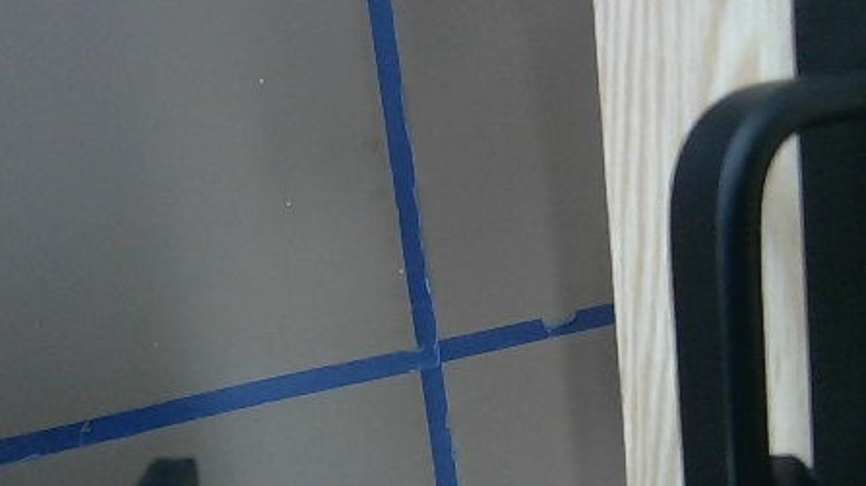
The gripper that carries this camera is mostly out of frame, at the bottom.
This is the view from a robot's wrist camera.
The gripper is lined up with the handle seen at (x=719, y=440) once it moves 4cm to the right and 2cm up.
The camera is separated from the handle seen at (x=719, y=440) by 14cm.
